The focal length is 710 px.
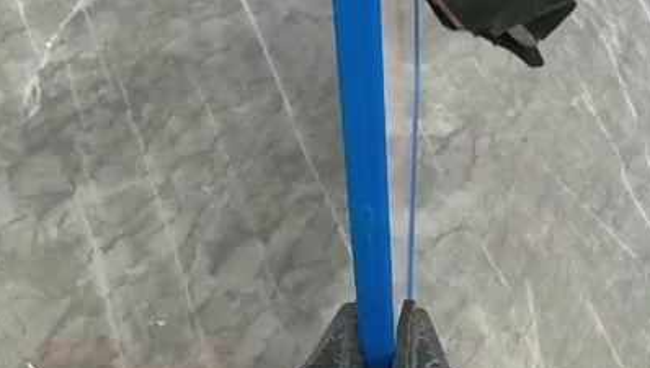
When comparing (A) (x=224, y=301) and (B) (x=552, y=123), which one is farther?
(B) (x=552, y=123)

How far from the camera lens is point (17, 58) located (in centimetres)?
30.2

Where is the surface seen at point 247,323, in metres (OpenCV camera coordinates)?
(-0.029, 0.054, 0.275)

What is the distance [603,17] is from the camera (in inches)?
21.42

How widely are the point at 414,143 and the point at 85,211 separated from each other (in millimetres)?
169

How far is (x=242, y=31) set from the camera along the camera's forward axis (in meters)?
0.364

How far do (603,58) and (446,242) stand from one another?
0.253 meters

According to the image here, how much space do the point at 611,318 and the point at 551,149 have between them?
0.112 metres

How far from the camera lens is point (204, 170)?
307 mm

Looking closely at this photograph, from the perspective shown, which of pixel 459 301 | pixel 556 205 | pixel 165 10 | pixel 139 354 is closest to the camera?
pixel 139 354

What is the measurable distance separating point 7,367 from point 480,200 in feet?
0.761

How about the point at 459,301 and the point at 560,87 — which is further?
the point at 560,87

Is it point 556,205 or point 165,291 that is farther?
point 556,205

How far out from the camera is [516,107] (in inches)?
16.89

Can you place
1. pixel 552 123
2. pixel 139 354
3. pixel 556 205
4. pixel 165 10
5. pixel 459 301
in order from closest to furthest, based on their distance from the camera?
pixel 139 354 < pixel 459 301 < pixel 165 10 < pixel 556 205 < pixel 552 123

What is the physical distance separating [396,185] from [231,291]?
10.6 cm

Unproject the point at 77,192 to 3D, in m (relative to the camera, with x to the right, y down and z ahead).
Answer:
(-0.091, 0.004, 0.279)

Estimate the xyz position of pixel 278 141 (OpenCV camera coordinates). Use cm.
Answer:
(-2.0, -1.9, 33.4)

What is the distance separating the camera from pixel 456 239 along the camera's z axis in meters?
0.345

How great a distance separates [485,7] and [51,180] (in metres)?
0.191

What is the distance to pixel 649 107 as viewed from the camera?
500 millimetres

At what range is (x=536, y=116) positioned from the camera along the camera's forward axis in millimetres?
431

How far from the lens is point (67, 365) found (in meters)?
0.241
